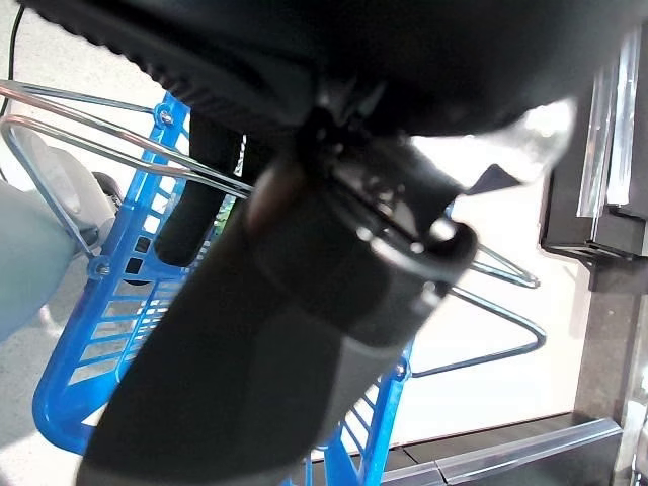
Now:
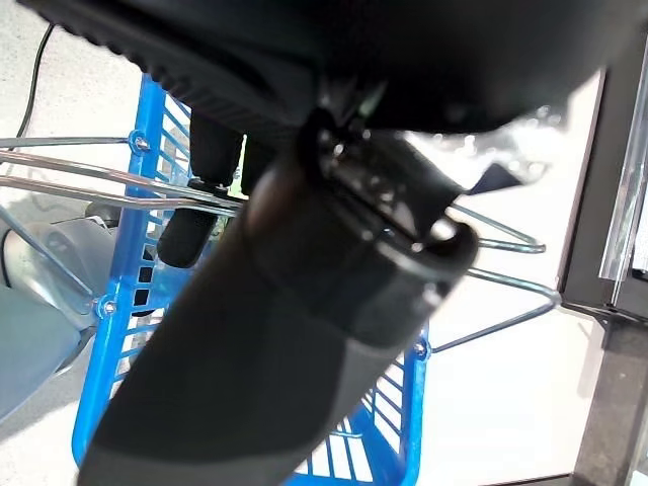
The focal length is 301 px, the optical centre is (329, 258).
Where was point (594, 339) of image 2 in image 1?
[581, 281]
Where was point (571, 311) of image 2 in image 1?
[555, 255]
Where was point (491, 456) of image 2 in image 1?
[491, 397]
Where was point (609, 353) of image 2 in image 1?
[596, 294]
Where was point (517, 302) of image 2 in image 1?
[502, 249]
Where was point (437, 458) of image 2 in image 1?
[440, 401]
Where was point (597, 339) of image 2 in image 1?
[584, 281]
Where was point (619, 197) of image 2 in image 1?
[590, 138]
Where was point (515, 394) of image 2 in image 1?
[509, 337]
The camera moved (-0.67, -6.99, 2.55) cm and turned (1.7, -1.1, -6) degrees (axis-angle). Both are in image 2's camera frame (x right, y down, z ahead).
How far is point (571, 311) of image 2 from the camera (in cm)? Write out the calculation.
Same point in image 1: (555, 255)
Lens distortion: small
Corrected for the turn = (555, 255) rotated by (-1.7, 1.1, 6) degrees = (563, 288)
Shift in y = 288 - 311 = -23 px
Pixels from centre = 288 - 258 = 30 px
Depth = (focal length * move down - pixels from centre * move ahead) / shift = (301 * (-6.99) - 30 * 2.55) / (-23) = (-2103.99 - 76.5) / (-23) = -2180.49 / (-23) = 94.8 cm
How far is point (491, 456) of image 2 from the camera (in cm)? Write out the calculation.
Same point in image 1: (491, 397)
Lens distortion: small
Corrected for the turn = (491, 397) rotated by (-1.7, 1.1, 6) degrees = (485, 426)
Shift in y = 426 - 456 = -30 px
Pixels from centre = 426 - 258 = 168 px
Depth = (focal length * move down - pixels from centre * move ahead) / shift = (301 * (-6.99) - 168 * 2.55) / (-30) = (-2103.99 - 428.4) / (-30) = -2532.39 / (-30) = 84.4 cm
